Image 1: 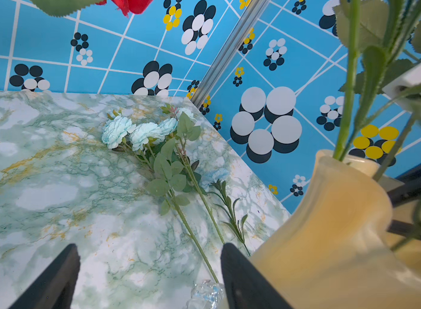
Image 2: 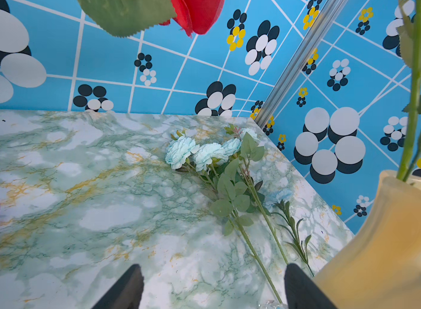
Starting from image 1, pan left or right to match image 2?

Left.

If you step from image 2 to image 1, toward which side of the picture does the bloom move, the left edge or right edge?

Left edge.

